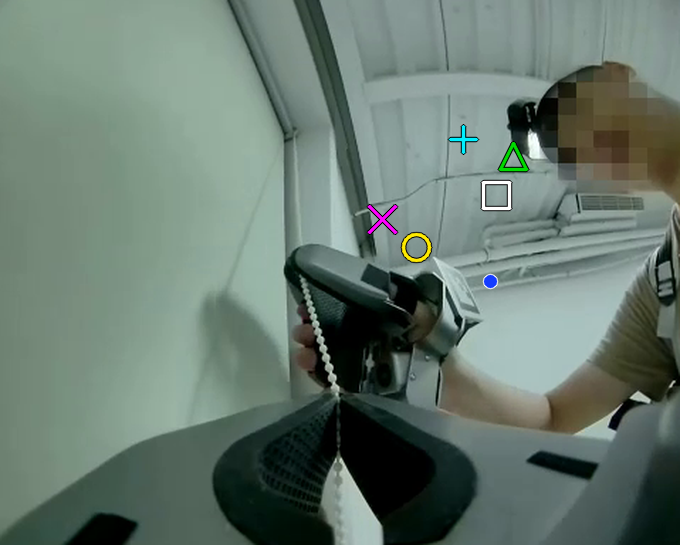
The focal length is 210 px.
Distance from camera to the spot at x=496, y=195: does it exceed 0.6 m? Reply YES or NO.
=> YES
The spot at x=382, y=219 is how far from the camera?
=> The camera is 1.51 m from the spot at x=382, y=219.
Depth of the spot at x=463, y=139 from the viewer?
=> I'd say 1.22 m.
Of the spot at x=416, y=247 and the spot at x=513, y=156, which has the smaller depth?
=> The spot at x=513, y=156 is closer.
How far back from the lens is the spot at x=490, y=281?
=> Close to 1.88 m.
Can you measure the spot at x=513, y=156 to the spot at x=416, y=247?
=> Just about 1.13 m.
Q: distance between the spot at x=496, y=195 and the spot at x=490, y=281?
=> Just about 0.83 m.
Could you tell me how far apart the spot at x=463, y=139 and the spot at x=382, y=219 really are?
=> Best guess: 0.78 m.
